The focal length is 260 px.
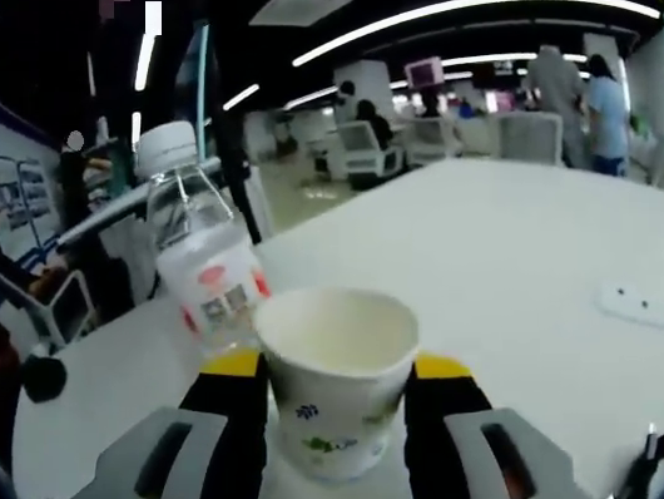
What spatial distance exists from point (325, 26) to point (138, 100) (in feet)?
11.33

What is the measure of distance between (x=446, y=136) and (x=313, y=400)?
2541mm

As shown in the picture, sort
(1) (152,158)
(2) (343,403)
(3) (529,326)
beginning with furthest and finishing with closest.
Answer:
(3) (529,326)
(1) (152,158)
(2) (343,403)

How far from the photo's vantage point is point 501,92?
6.951 feet

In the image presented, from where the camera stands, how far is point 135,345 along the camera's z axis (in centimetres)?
22.6

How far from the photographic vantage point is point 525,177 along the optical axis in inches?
18.98

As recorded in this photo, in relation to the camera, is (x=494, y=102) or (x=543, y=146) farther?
(x=494, y=102)

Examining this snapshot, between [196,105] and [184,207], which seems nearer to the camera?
[184,207]

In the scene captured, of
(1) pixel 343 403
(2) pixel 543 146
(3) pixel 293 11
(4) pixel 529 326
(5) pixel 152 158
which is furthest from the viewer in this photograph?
(3) pixel 293 11

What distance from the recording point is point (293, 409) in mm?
80

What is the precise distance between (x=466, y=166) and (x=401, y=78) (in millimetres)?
5226

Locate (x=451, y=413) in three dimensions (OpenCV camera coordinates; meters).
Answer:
(0.036, 0.049, 0.063)

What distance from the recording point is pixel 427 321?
202 mm

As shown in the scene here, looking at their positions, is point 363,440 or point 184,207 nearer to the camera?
point 363,440

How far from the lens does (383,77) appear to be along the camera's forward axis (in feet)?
15.21

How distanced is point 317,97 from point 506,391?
18.924 ft

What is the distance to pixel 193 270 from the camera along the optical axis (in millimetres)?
111

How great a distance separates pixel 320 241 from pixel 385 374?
31.8cm

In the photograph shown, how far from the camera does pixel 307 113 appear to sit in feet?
16.23

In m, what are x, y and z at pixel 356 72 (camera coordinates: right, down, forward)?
(0.507, -3.641, 4.575)

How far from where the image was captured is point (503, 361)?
144mm

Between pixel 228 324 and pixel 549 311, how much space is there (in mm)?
239

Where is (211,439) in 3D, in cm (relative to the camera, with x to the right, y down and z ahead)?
(-3.1, 5.0, 5.1)
